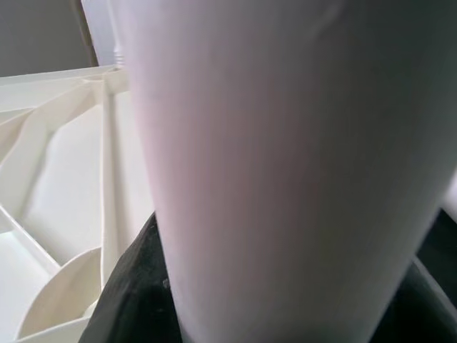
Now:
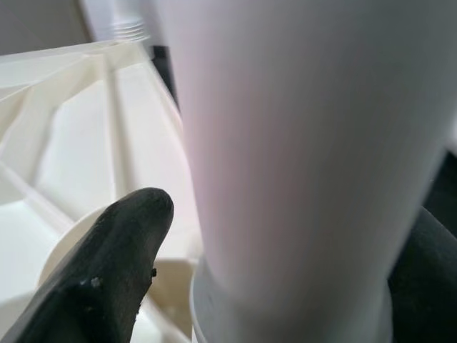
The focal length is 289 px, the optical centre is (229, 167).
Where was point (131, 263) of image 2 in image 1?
on the gripper
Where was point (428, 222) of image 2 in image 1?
on the gripper
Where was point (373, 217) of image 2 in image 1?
out of view
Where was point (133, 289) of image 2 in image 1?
on the gripper
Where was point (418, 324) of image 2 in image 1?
out of view
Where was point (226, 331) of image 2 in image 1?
out of view
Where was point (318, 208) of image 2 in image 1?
out of view
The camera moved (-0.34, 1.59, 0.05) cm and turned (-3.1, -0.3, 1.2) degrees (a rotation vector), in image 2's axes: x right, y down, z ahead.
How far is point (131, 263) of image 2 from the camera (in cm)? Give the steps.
Same point in image 1: it moves with the camera, so can't triangulate
Depth by eye: about 6.5 cm
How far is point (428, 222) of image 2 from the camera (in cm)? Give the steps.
Same point in image 1: it moves with the camera, so can't triangulate
Depth by eye: about 5.5 cm
